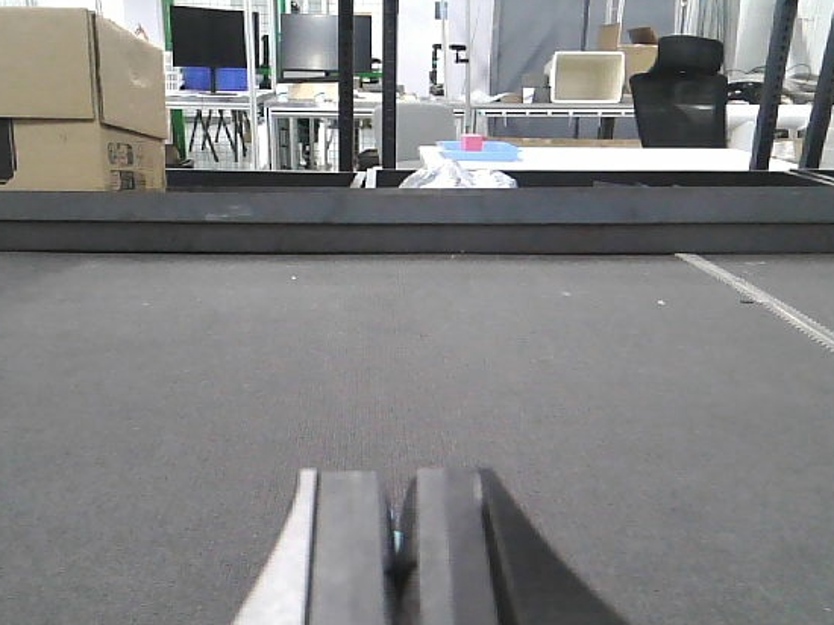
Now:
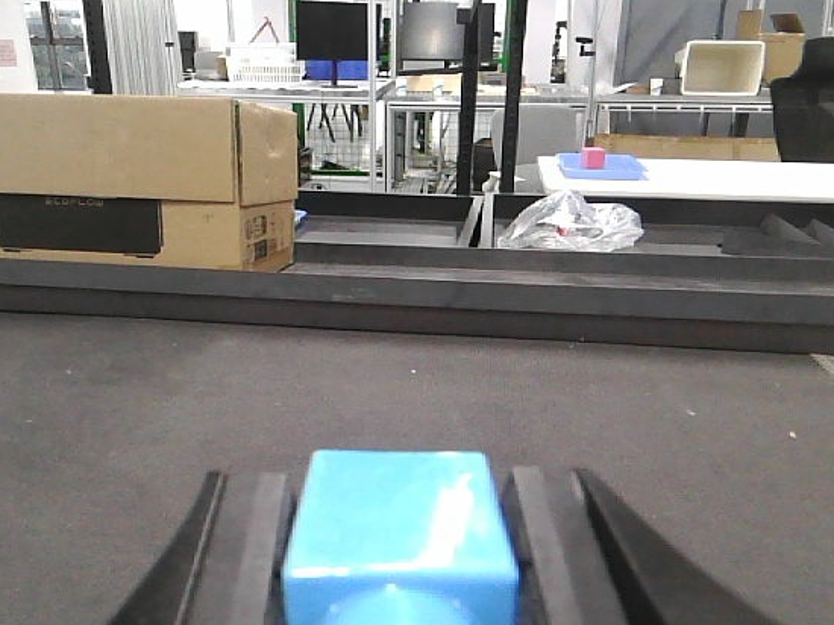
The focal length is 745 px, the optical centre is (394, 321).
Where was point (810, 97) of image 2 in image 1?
[667, 94]
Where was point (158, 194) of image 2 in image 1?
[8, 112]
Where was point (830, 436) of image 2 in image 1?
[695, 302]
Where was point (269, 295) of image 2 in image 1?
[137, 219]
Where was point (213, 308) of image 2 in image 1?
[75, 237]
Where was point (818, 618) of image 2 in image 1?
[691, 412]
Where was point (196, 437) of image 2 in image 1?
[51, 331]
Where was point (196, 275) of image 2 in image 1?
[54, 200]
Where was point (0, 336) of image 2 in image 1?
out of view
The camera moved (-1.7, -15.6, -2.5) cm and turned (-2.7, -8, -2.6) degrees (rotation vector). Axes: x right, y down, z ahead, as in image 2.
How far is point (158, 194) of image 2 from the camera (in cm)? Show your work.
Same point in image 1: (8, 112)
Lens distortion: small
Without the rotation = (8, 112) rotated by (2.7, 8, 2.6) degrees = (137, 73)
Shift in y = 73 - 194 = -121 px
Pixels from centre = 73 - 321 = -248 px
Depth = (focal length · move down - pixels from centre · move ahead) / shift = (745 · (-15.6) - (-248) · (-2.5)) / (-121) = (-11622 - 620) / (-121) = -12242 / (-121) = 101.2 cm
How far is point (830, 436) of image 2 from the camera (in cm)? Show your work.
Same point in image 1: (695, 302)
Lens distortion: small
Without the rotation = (695, 302) rotated by (2.7, 8, 2.6) degrees = (826, 281)
Shift in y = 281 - 436 = -155 px
Pixels from centre = 281 - 321 = -40 px
Depth = (focal length · move down - pixels from centre · move ahead) / shift = (745 · (-15.6) - (-40) · (-2.5)) / (-155) = (-11622 - 100) / (-155) = -11722 / (-155) = 75.6 cm
